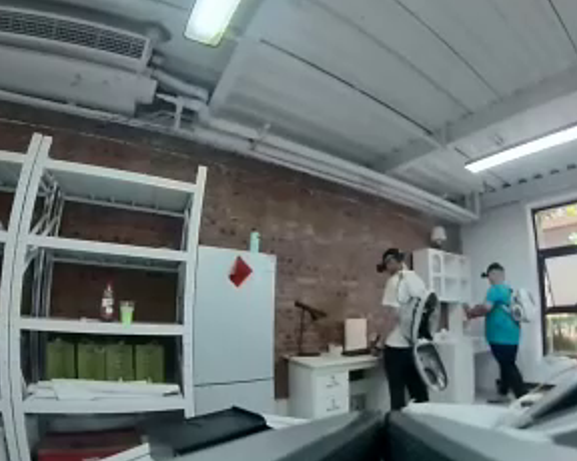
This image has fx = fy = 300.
i need the depth for the point at (377, 123)
Measure in metres. No need to be exact. It's 2.8 m away.
From the camera's viewpoint, is the point at (199, 395) closer in than the point at (289, 325)? yes
What's the camera's distance to the point at (193, 67) (metres)? No need to be exact. Somewhere near 2.4 m.
How far from the camera would you say the point at (575, 243) is (metres)? No need to be exact. It's 2.9 m away.
From where this photo was taken, how far away is the point at (323, 157) (metres)? No need to be exact. It's about 2.8 m away.
Need depth of the point at (243, 189) from the camera. Measure in metres. No need to be exact. Maybe 2.9 m.
